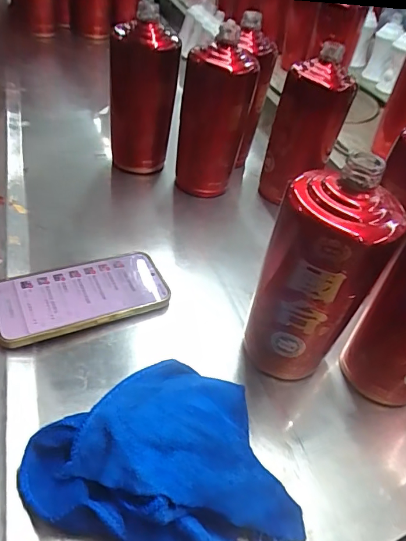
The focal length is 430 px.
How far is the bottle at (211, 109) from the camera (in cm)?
54.8
